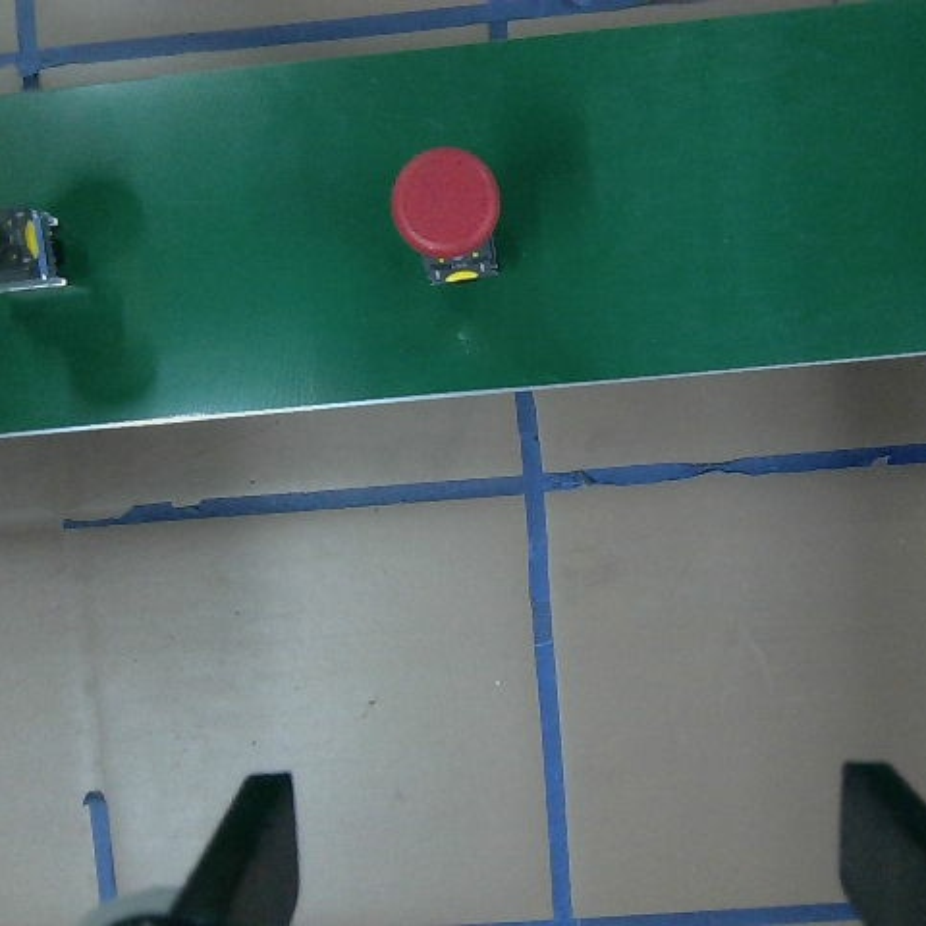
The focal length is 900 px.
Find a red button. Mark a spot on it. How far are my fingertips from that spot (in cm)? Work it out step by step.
Where the fingertips would meet: pixel (561, 786), depth ≈ 16.0 cm
Red button: pixel (446, 193), depth ≈ 32.0 cm
Forward = object depth − fingertip depth = 32.0 − 16.0 = 16.0 cm
Right of the fingertips ≈ -2.9 cm
Down from the fingertips ≈ -15.4 cm
Distance = √(forward² + right² + down²) = √(16.0² + (-2.9)² + (-15.4)²) = 22.4 cm
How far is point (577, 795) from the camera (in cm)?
47.9
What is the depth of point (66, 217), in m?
0.394
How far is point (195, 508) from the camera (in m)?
0.474
